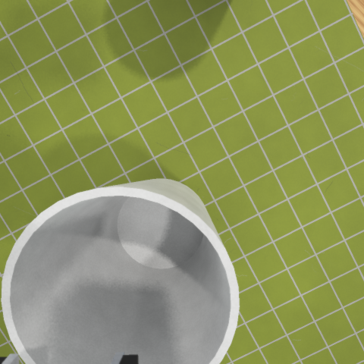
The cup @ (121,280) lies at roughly 8.9 in from the camera.
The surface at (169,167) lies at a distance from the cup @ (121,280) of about 2.8 in.
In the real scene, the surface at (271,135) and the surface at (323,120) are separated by 1.3 in, point to point.
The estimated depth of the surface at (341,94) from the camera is 9.1 in.
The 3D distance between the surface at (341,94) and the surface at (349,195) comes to 2.4 in.
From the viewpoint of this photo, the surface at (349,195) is 9.4 in away.
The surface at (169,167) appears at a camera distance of 9.7 in.
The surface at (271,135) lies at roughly 9.4 in from the camera.
